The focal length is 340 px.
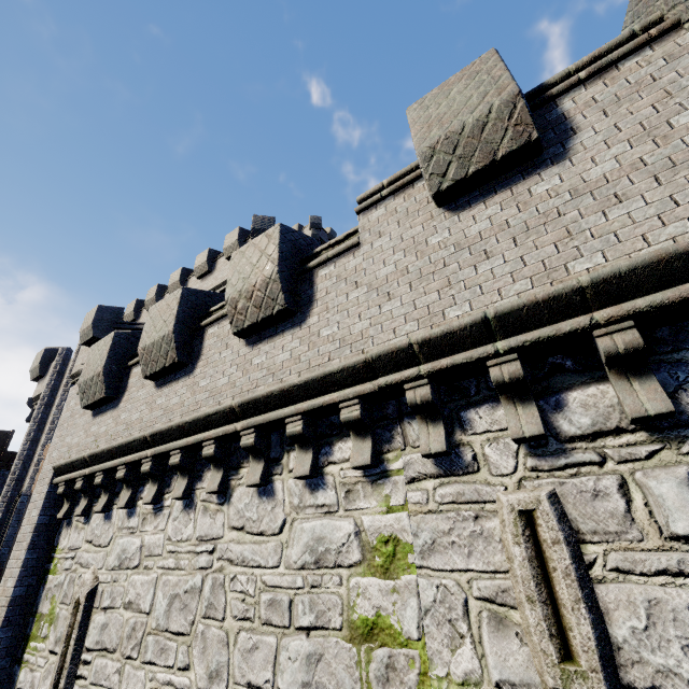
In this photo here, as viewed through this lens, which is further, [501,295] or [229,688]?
[229,688]

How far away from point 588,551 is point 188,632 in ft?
18.5

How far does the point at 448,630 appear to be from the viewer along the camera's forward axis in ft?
11.1

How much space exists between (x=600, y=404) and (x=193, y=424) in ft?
20.2

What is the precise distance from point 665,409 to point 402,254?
3326 mm

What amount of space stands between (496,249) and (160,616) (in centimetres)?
759

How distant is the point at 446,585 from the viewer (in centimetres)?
353

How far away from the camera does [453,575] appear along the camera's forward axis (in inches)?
139

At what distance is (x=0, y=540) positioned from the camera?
15.9 metres

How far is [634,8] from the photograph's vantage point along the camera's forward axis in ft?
14.9

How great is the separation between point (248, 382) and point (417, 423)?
3.01 meters

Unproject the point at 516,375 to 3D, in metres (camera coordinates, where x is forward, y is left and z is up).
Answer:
(3.57, -1.78, -0.32)

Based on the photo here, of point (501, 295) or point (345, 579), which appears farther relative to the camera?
point (345, 579)

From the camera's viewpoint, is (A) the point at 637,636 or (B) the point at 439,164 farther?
(B) the point at 439,164

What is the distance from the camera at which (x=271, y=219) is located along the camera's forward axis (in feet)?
68.6

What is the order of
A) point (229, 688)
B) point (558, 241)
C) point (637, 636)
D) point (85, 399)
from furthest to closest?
point (85, 399), point (229, 688), point (558, 241), point (637, 636)

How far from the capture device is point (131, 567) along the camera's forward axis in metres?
6.61

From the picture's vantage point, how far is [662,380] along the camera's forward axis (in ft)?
10.4

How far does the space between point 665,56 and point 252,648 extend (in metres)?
8.64

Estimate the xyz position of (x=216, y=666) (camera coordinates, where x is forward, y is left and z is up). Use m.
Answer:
(4.73, 1.75, -4.43)

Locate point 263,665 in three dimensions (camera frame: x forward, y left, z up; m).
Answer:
(4.36, 1.03, -4.07)

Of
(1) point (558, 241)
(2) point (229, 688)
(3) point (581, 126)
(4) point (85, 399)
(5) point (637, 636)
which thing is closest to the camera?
(5) point (637, 636)

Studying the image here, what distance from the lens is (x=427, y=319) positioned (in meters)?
4.28
